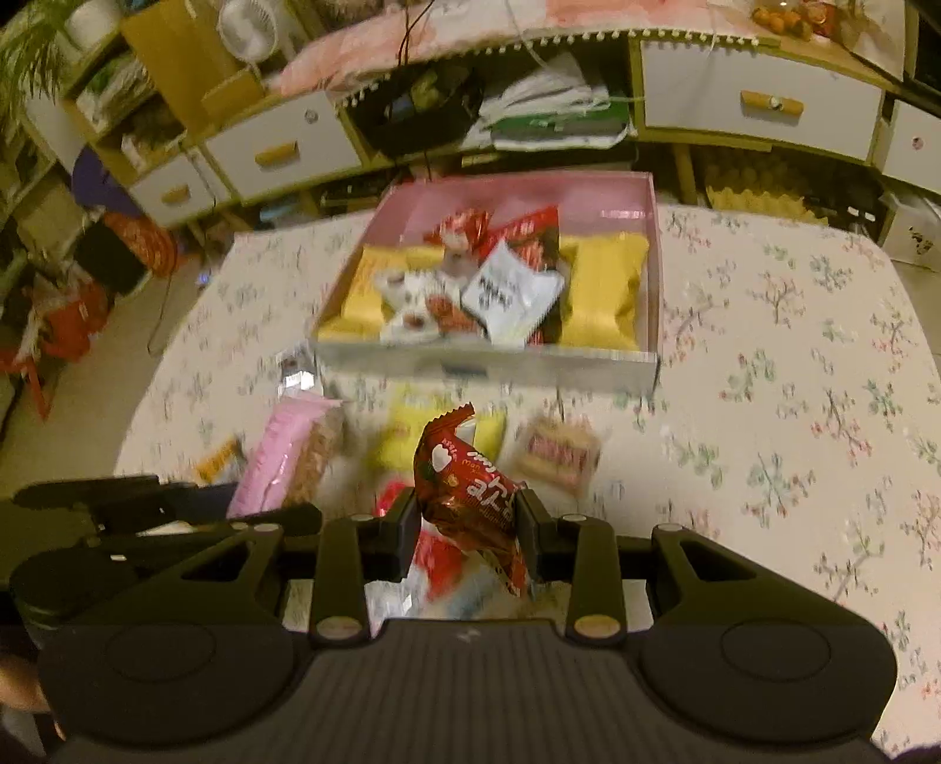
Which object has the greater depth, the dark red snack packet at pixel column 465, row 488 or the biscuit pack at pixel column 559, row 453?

the biscuit pack

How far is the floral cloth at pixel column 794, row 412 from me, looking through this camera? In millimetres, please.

232 millimetres

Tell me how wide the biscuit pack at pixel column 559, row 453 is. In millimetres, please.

49 millimetres

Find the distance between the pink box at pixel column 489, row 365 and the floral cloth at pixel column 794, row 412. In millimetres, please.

212 millimetres

